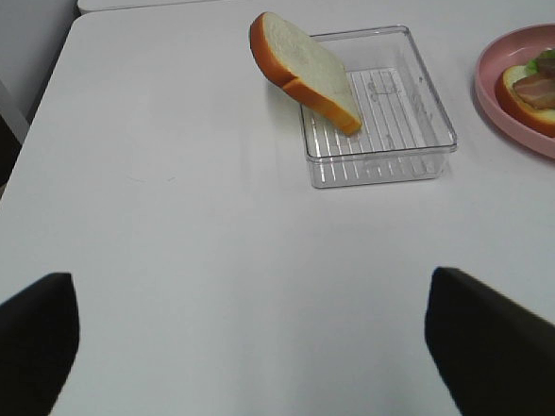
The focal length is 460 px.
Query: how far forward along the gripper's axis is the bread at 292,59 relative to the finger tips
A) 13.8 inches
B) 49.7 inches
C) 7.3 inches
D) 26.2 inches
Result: A)
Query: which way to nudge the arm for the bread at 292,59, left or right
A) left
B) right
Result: B)
